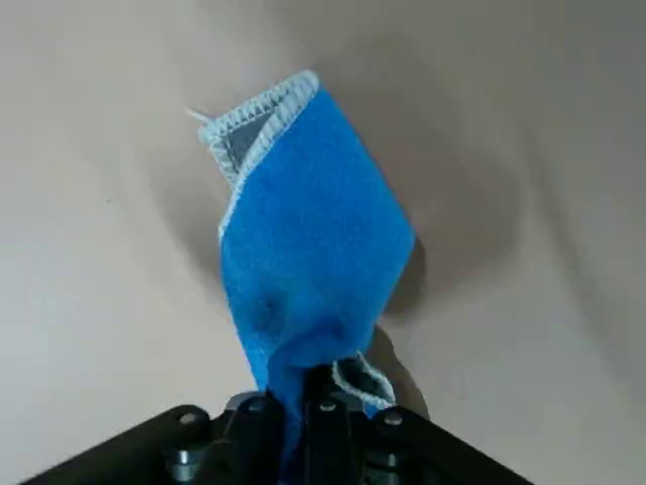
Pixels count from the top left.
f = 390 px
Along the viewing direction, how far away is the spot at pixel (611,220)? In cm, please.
About 12.4 centimetres.
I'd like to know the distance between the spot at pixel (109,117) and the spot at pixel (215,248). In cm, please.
They're about 5.7 centimetres apart.
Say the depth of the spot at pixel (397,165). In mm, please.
Maybe 127 millimetres.
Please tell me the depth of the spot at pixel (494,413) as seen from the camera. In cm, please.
16.0 centimetres from the camera.
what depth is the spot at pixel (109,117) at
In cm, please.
Estimated at 13.2 centimetres.
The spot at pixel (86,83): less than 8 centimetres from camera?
no
